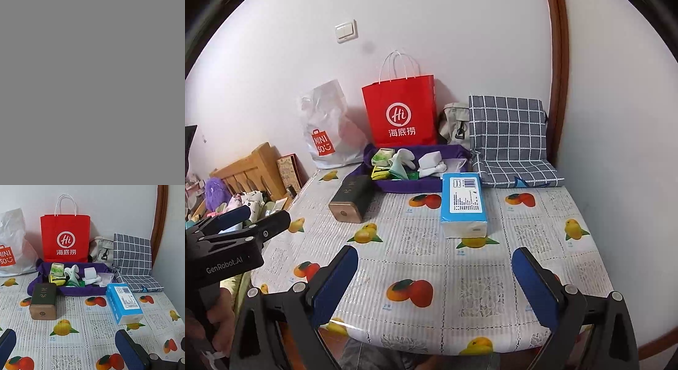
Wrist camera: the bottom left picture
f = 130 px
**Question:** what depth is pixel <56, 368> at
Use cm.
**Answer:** 24.4 cm.

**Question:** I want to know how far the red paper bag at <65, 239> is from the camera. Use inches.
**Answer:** 22.4 in.

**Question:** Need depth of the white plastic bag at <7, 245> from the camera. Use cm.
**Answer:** 41.8 cm.

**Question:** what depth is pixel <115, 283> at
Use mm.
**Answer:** 490 mm.

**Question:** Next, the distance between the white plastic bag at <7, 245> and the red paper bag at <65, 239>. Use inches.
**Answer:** 10.7 in.

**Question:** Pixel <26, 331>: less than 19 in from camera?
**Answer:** Yes.

